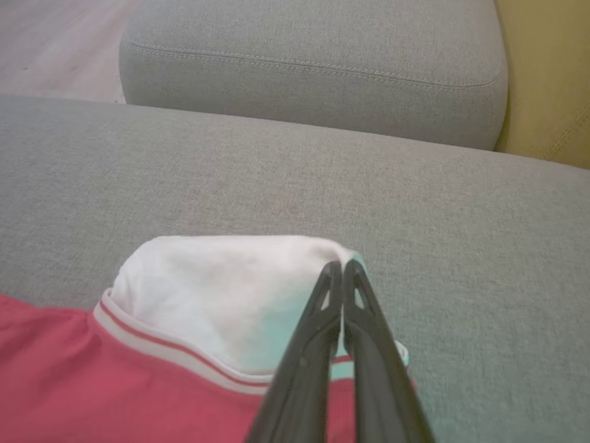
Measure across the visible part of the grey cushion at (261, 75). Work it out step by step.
Actual size ≈ 54.1 cm
Opposite edges: (120, 75), (507, 75)
Apparent size = 507 - 120 = 387 px
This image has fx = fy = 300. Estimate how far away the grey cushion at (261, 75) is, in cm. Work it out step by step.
Distance = focal length × actual size / apparent size = 300 × 54.1 / 387 = 41.9 cm
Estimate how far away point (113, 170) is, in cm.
23.2
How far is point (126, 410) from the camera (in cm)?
13.9
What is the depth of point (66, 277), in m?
0.181
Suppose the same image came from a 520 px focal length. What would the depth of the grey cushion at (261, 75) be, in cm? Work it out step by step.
Distance = focal length × actual size / apparent size = 520 × 54.1 / 387 = 72.7 cm
